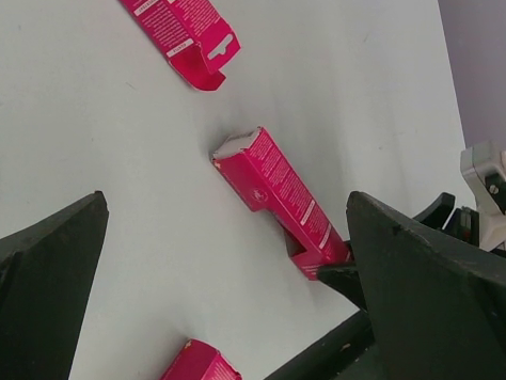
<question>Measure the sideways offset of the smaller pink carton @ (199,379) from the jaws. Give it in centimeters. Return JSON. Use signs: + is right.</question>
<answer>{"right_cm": -1.9}</answer>
